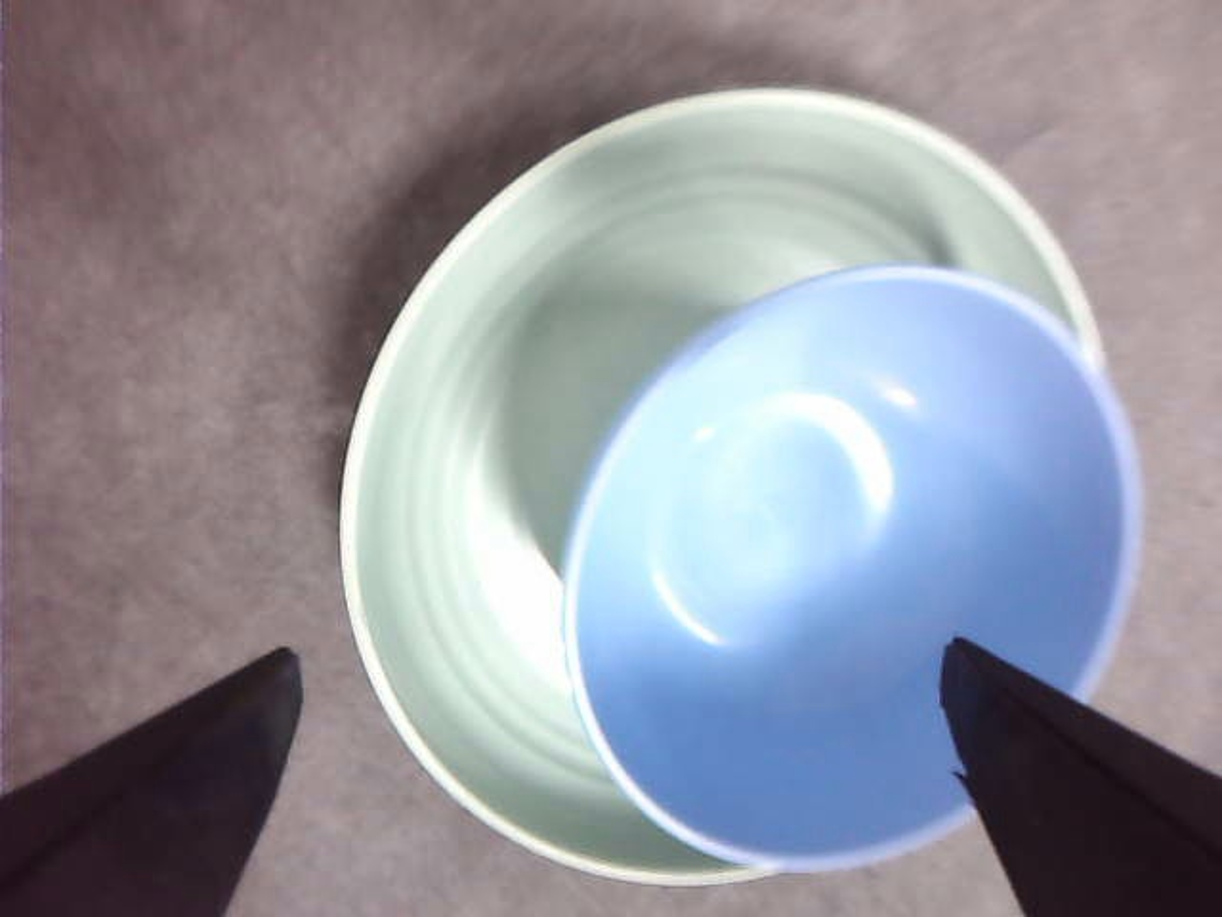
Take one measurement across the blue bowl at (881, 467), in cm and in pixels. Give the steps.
Real span ≈ 13.6 cm
Edge pixels: (625, 790), (1065, 330)
Span in the image = sqrt((1065 - 625)^2 + (790 - 330)^2) = 637 px
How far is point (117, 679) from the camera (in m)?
0.212
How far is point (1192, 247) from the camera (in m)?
0.258
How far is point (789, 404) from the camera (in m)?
0.228
